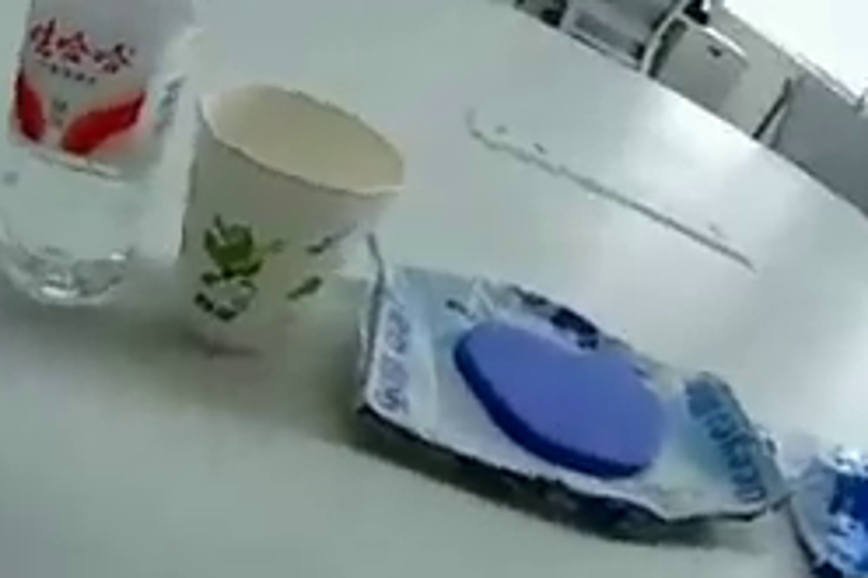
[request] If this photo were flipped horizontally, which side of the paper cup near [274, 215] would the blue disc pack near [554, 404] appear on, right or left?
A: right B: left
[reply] B
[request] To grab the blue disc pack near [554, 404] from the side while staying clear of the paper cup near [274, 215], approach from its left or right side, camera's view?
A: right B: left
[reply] A
